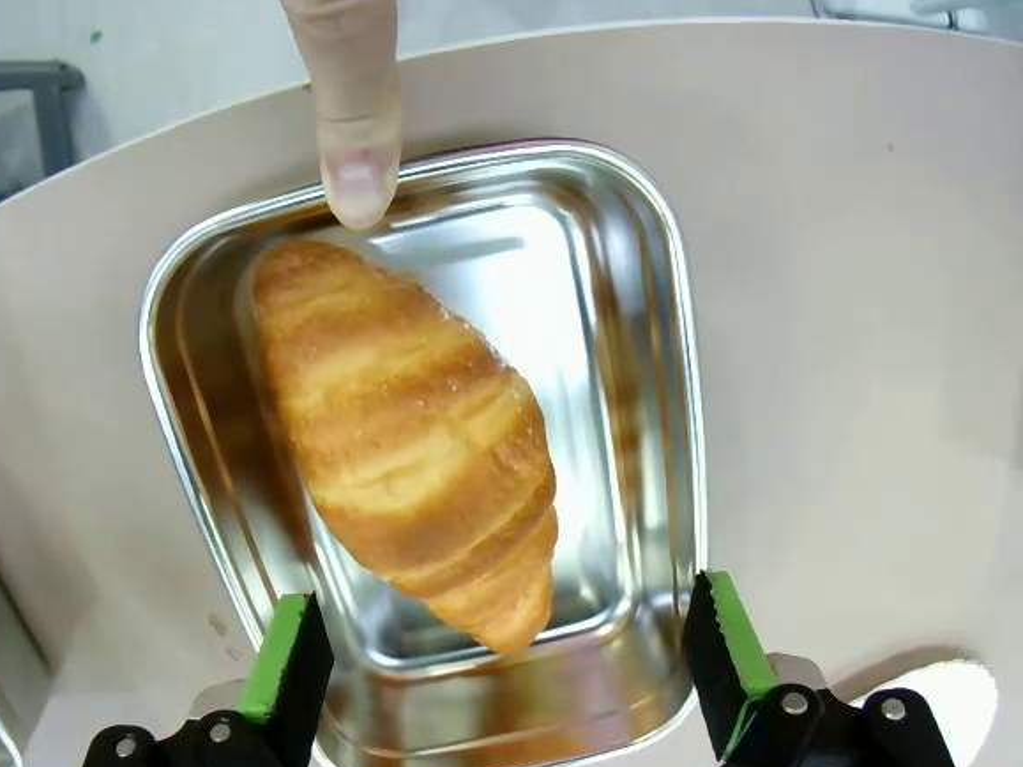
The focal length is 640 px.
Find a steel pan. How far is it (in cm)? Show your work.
Pixel: (642, 315)
Endpoints: (196, 519), (701, 423)
Size in the image = √((701 - 196)² + (519 - 423)²) = 514 px
True size ≈ 12.7 cm
Depth = focal length × true size / size in the image = 640 × 12.7 / 514 = 15.8 cm
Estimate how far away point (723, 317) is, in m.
0.196
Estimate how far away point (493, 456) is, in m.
0.165
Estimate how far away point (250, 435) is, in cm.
18.2
